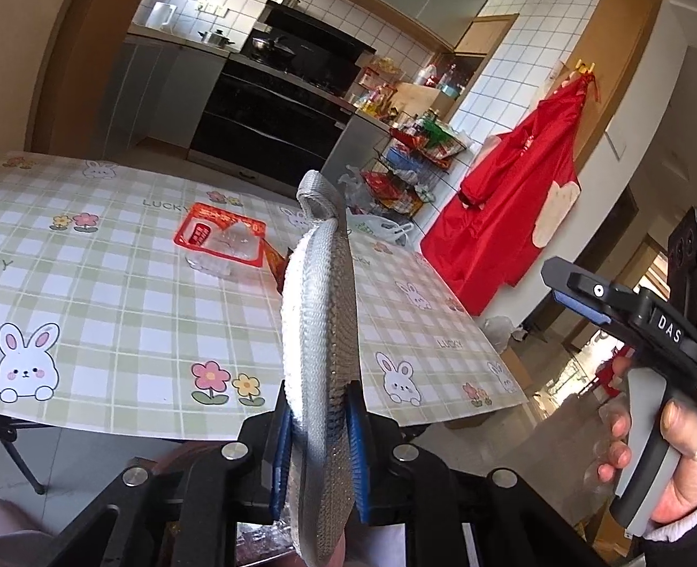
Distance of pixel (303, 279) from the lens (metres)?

The depth of pixel (303, 279) is 0.10 metres.

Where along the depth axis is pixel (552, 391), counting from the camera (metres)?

From the viewpoint of this photo, pixel (552, 391) is 2.44 metres away.

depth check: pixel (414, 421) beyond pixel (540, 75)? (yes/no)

No.

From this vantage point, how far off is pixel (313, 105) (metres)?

The distance from the camera to pixel (313, 105) is 1.92 metres.

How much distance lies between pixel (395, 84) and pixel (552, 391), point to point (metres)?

Between pixel (395, 84) and pixel (552, 391), the distance is 2.93 metres.

